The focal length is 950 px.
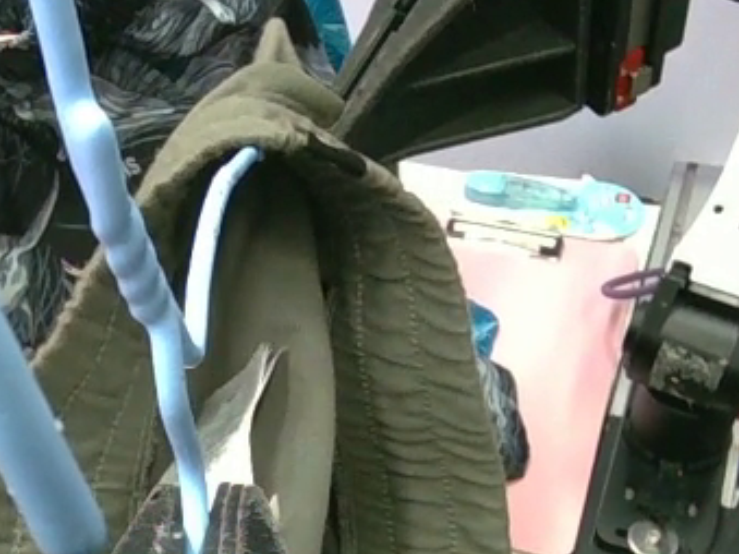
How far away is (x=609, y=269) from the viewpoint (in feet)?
2.612

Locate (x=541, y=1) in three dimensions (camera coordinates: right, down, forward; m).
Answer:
(0.046, -0.075, 0.276)

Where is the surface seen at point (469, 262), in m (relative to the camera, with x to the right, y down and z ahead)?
(0.080, -0.010, 0.803)

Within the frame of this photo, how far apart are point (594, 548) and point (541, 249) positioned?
284 millimetres

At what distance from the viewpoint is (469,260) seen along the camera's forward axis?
80.6cm

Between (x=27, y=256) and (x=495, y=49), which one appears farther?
(x=27, y=256)

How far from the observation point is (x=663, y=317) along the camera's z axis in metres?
0.564

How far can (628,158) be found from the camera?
2.917 feet

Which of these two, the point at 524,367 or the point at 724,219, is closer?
the point at 724,219

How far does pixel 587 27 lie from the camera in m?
0.273

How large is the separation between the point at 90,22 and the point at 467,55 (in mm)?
169

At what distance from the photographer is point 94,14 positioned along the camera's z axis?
36.9cm

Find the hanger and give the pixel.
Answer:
(77, 134)

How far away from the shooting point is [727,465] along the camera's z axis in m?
0.633

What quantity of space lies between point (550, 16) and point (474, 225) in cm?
56.2

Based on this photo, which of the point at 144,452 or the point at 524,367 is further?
the point at 524,367

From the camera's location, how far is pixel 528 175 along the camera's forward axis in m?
0.883

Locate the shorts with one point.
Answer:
(393,395)

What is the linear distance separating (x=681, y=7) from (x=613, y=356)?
19.07 inches
